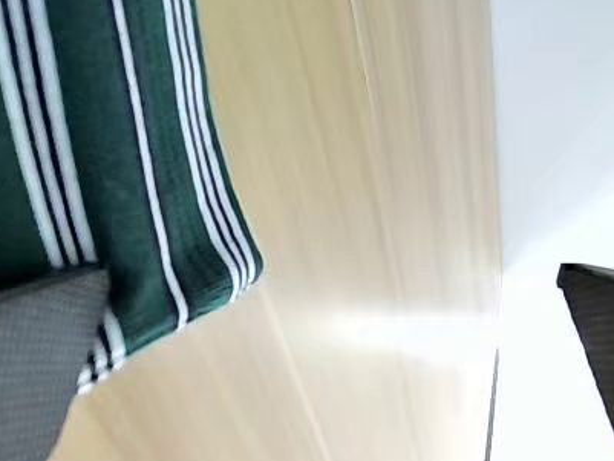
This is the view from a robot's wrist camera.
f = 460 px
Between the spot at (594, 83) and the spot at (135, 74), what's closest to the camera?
The spot at (135, 74).
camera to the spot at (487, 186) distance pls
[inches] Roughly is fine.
23 inches.
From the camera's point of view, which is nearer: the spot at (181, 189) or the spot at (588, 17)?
The spot at (181, 189).
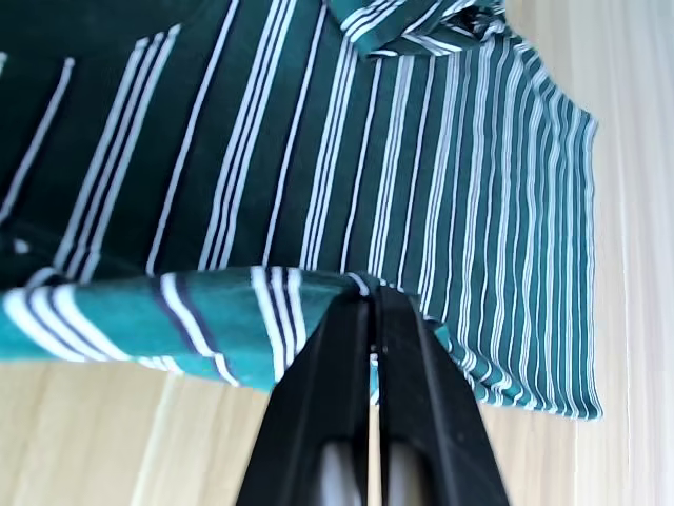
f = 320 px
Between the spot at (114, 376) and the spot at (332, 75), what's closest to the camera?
The spot at (114, 376).
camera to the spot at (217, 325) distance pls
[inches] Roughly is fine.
4 inches.
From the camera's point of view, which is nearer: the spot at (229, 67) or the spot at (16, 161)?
The spot at (16, 161).
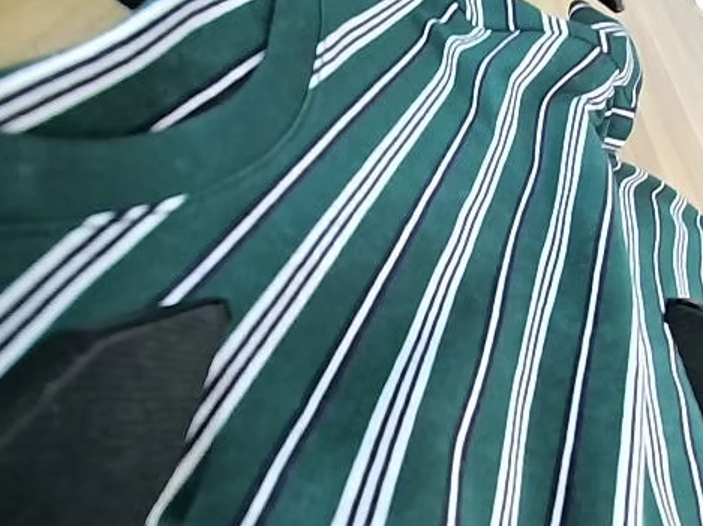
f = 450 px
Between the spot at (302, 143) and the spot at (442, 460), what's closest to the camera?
The spot at (442, 460).
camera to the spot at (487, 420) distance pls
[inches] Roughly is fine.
5 inches.
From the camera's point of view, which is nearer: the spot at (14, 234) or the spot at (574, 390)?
The spot at (14, 234).
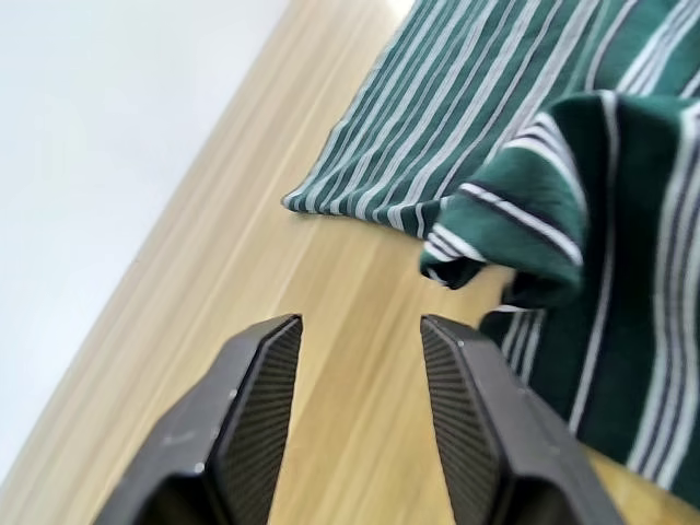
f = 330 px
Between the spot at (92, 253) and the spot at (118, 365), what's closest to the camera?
The spot at (118, 365).
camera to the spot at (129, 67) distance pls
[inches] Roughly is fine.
21 inches.
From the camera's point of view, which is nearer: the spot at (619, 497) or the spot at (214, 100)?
The spot at (619, 497).
